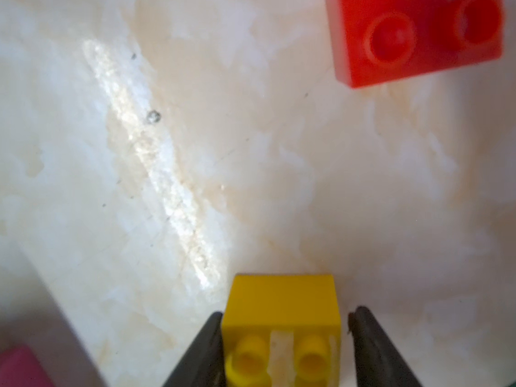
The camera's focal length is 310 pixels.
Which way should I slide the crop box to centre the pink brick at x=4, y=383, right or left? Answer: left
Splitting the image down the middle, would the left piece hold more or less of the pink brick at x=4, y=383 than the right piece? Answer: more
